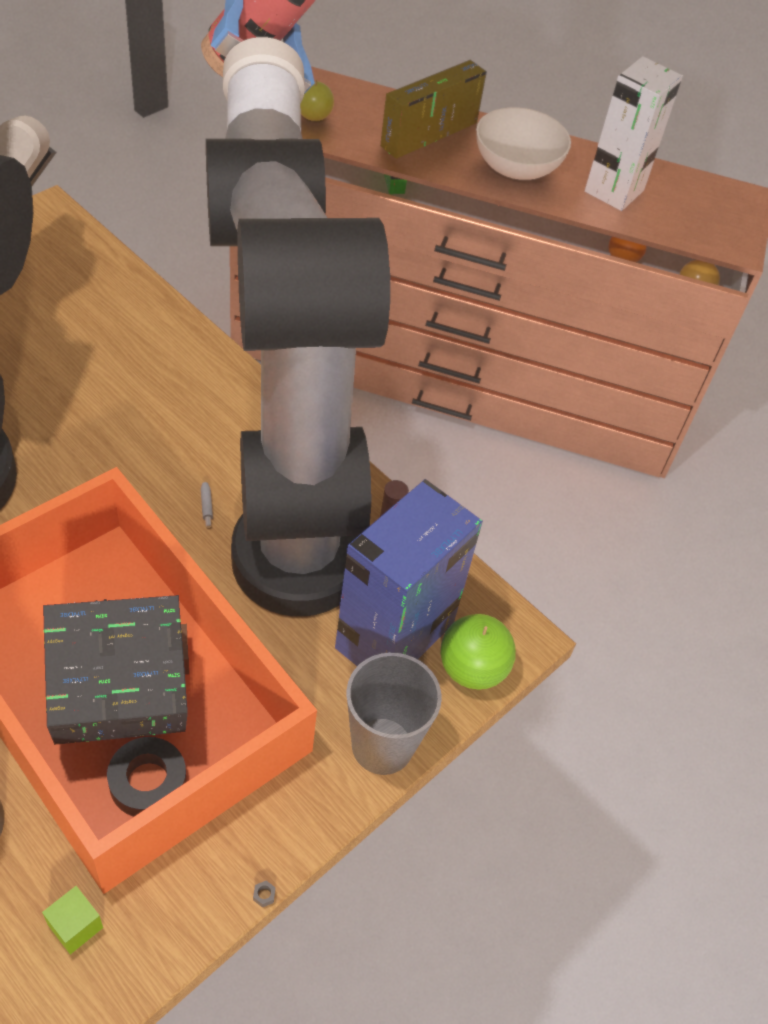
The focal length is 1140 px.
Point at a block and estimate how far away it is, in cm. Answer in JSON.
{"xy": [73, 919], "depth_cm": 83.5}
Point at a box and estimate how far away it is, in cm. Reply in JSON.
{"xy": [406, 576], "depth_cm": 88.5}
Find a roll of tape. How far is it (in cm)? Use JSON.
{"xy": [137, 758], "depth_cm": 92.6}
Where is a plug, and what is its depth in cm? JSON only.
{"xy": [206, 504], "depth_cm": 109.6}
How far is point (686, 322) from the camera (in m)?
1.809
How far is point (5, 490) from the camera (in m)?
1.071
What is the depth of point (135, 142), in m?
2.621
